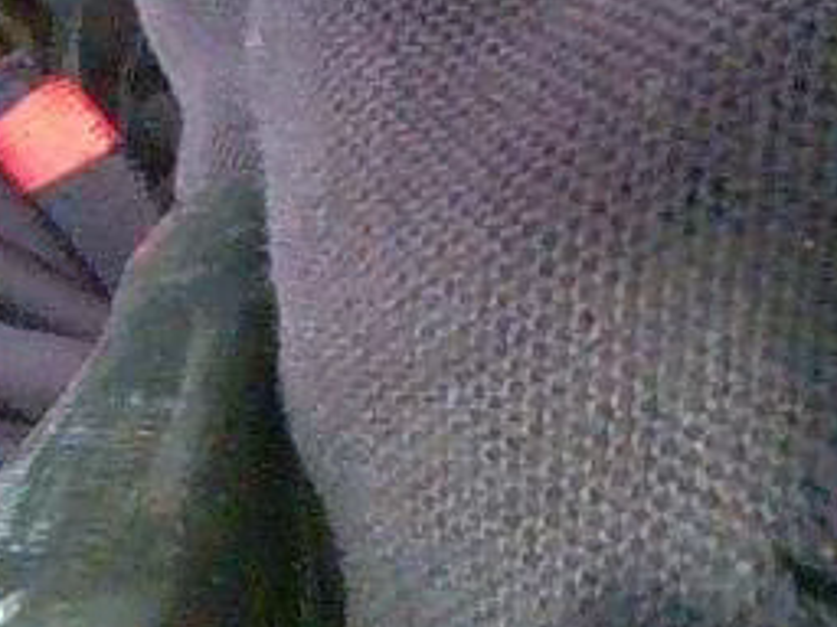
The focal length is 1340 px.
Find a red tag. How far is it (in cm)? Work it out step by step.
Location: (53, 135)
Edge pixels: (3, 175), (92, 104)
Apparent size = sqrt((92 - 3)^2 + (175 - 104)^2) = 114 px
Physical size: about 1.9 cm
Distance = focal length * physical size / apparent size = 1340 * 1.9 / 114 = 22.3 cm
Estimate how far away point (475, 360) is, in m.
0.062
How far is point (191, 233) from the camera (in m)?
0.085
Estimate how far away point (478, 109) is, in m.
0.063
